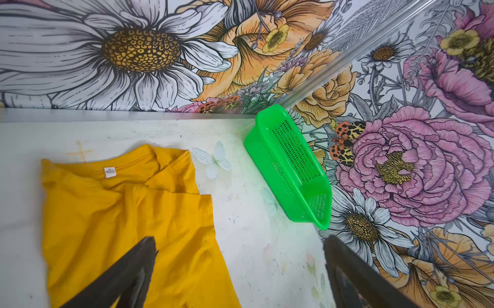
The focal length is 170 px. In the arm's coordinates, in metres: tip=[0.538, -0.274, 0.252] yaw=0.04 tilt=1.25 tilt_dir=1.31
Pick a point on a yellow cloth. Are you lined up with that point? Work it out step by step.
Yellow cloth: pixel (100, 213)
Going straight down, the gripper lands at: (119, 277)
Gap right in the picture ≈ -0.051 m
Gap up in the picture ≈ 0.066 m
Picture right, in the arm's axes = (cos(yaw), sin(yaw)) = (cos(0.04), sin(0.04)) = (0.999, 0.040)
Picture up, in the arm's axes = (-sin(yaw), cos(yaw)) = (-0.040, 0.999)
Move = gap right × picture right + gap up × picture up = -0.051 × (0.999, 0.040) + 0.066 × (-0.040, 0.999) = (-0.054, 0.064) m
Goal = tip + move = (0.538, -0.274) + (-0.054, 0.064) = (0.484, -0.210) m
Length of the move = √((-0.054)² + 0.064²) = 0.084 m
Lined up (within 0.02 m)? 0.084 ≥ 0.02, so no
